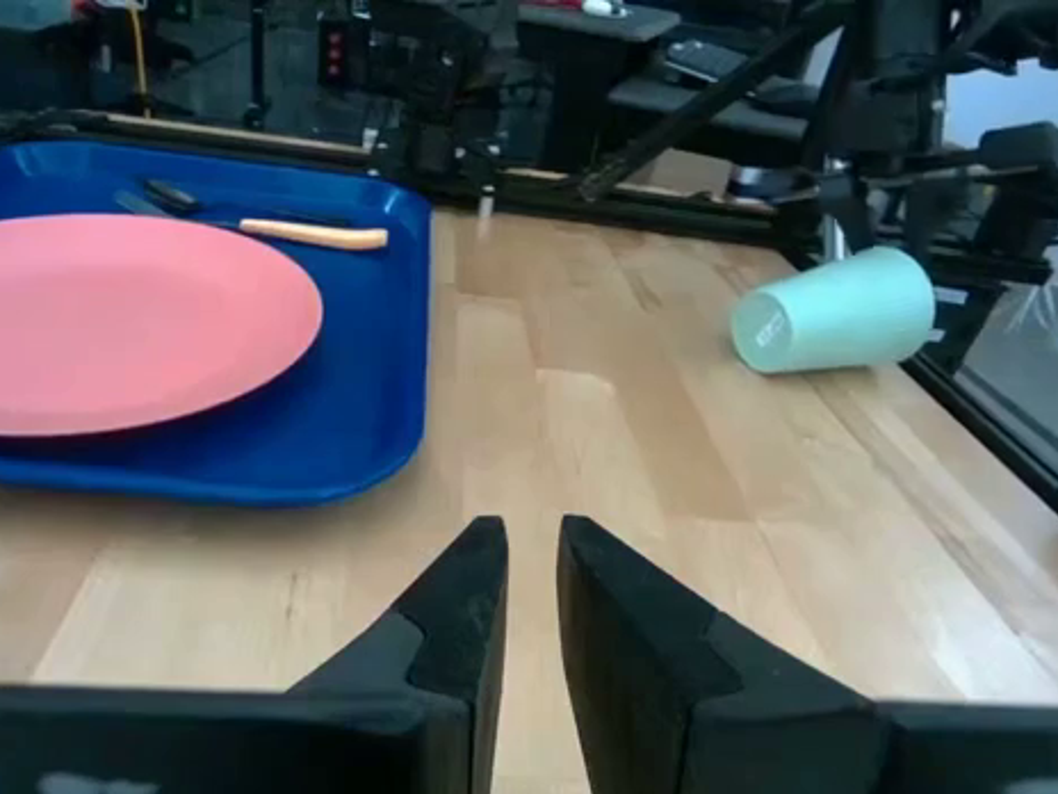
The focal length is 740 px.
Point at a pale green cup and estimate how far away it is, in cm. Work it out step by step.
Location: (847, 316)
Edges: (828, 263), (837, 365)
Size in the image = sqrt((837 - 828)**2 + (365 - 263)**2) = 102 px
Actual size ~ 6.9 cm
Depth = focal length * actual size / size in the image = 740 * 6.9 / 102 = 50.1 cm
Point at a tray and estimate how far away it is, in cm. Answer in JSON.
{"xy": [295, 446], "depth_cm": 36.2}
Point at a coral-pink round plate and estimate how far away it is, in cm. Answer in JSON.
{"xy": [85, 322], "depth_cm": 42.3}
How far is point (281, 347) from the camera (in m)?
0.40
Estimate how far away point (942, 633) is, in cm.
31.6
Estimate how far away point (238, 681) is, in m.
0.25
